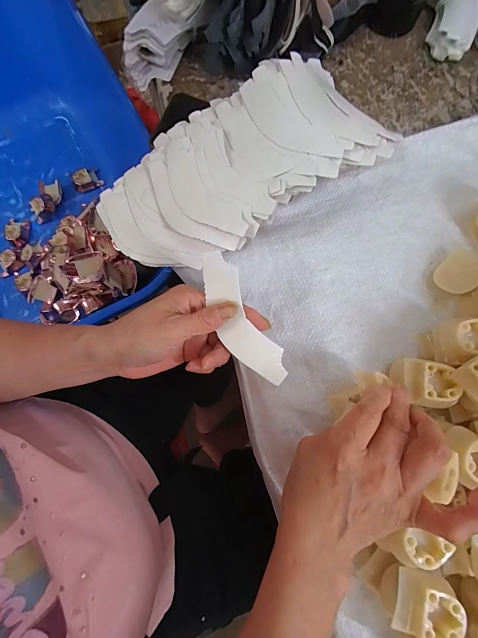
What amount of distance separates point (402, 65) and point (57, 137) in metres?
0.628

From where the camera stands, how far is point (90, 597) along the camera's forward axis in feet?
0.726

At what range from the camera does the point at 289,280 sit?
0.314 metres

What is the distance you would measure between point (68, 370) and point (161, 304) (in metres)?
0.100

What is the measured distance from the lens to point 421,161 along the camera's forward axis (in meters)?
0.347

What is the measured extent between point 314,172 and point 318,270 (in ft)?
0.311

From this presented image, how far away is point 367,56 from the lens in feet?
1.245

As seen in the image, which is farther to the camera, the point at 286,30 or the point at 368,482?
the point at 286,30

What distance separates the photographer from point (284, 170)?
0.298 metres

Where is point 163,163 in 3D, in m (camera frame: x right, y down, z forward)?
(-0.075, -0.153, 0.307)

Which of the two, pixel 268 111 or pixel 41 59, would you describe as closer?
pixel 268 111

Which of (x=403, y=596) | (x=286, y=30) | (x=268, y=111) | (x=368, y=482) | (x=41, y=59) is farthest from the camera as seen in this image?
(x=41, y=59)

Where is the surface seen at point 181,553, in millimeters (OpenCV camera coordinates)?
(-76, 311, 412)

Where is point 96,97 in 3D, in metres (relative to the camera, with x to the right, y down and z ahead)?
(-0.259, -0.401, 0.565)

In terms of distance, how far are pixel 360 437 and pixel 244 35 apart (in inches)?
15.73

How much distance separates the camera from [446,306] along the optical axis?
0.315 m

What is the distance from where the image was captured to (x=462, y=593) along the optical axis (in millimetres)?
250

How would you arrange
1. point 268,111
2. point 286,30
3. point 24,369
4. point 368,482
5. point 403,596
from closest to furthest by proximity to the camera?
point 368,482 < point 403,596 < point 24,369 < point 268,111 < point 286,30

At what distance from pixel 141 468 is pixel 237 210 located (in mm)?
285

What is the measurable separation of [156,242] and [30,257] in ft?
1.257

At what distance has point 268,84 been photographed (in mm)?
302

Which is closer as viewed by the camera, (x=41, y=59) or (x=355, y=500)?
(x=355, y=500)

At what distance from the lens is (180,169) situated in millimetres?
303
